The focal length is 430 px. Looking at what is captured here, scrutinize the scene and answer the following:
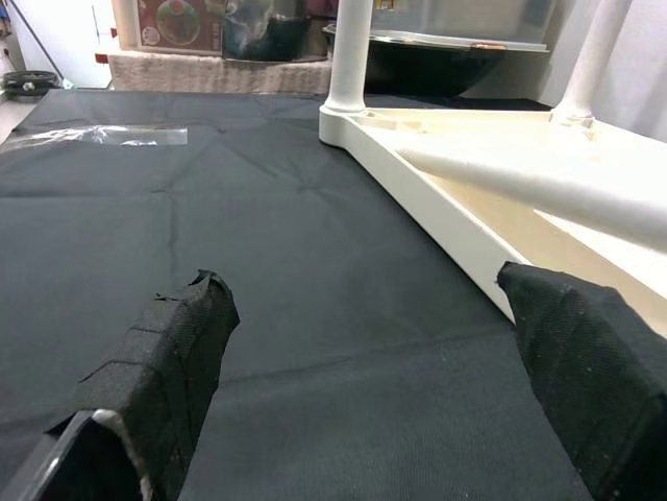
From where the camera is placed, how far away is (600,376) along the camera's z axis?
6.9 centimetres

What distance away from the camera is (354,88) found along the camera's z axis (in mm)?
467

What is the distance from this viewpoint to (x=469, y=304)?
9.48 inches

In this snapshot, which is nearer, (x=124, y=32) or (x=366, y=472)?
(x=366, y=472)

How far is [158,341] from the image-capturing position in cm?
6.9

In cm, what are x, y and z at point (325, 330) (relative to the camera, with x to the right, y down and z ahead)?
(-0.5, 3.8, 20.9)

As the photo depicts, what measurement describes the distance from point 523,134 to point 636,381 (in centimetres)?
53.1

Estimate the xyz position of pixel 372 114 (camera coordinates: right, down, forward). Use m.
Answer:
(0.041, -0.152, 0.468)

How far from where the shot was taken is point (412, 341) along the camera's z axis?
0.684 ft

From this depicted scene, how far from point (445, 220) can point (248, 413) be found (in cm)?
18.6

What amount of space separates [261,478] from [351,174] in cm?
29.5

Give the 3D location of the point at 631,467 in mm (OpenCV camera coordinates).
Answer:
(44, 32, 63)

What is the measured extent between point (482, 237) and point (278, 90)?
2.910 feet

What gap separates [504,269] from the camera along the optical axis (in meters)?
0.101

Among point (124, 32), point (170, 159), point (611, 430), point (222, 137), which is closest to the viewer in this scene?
point (611, 430)

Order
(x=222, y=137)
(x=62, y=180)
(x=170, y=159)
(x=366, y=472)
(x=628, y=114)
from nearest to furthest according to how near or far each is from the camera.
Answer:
(x=366, y=472), (x=62, y=180), (x=170, y=159), (x=222, y=137), (x=628, y=114)

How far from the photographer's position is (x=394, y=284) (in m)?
0.250

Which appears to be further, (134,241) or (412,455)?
(134,241)

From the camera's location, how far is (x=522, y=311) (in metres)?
0.092

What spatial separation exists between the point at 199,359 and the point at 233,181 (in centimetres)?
28.8

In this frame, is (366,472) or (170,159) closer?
(366,472)

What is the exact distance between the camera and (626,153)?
1.578 feet
